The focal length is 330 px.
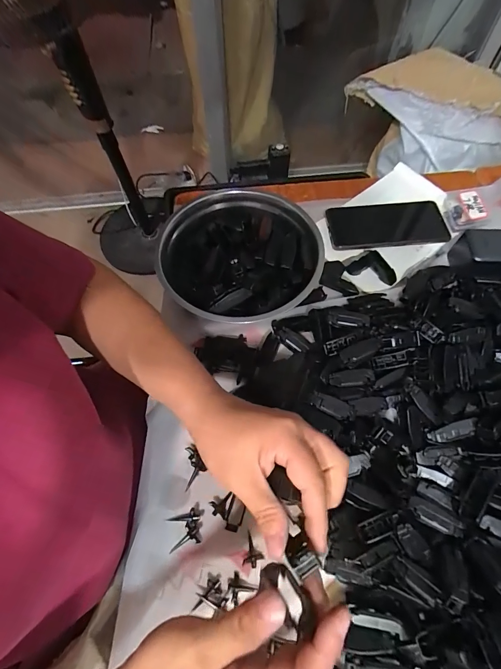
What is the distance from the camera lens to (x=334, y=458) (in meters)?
0.229

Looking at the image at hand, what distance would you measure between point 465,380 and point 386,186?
31.9 cm

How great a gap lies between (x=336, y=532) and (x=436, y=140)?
1.078m

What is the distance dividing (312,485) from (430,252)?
15.81 inches

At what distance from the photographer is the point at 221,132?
1.258 m

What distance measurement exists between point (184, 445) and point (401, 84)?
110.9 cm

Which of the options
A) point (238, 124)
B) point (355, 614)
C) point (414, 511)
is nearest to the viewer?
point (355, 614)

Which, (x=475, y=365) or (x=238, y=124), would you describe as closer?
(x=475, y=365)

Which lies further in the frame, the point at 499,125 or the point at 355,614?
the point at 499,125

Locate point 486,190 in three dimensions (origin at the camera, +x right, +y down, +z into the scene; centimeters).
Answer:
(36.4, -22.2, 51.6)

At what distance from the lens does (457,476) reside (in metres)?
0.333

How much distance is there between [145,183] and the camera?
4.468 feet

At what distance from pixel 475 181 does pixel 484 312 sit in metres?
0.290

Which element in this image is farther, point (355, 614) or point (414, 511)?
point (414, 511)

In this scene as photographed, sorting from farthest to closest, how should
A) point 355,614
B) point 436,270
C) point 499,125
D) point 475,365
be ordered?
point 499,125, point 436,270, point 475,365, point 355,614

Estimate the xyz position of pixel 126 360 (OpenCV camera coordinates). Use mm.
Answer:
(-110, 23, 298)

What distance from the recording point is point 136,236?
1.210m

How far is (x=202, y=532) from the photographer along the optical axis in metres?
0.329

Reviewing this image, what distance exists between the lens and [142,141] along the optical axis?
158.1cm

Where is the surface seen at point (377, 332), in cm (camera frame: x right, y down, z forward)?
(14.1, -0.2, 37.0)

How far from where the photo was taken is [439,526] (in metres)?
0.304

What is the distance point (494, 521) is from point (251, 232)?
0.405 m

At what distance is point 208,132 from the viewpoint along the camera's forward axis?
1.317m
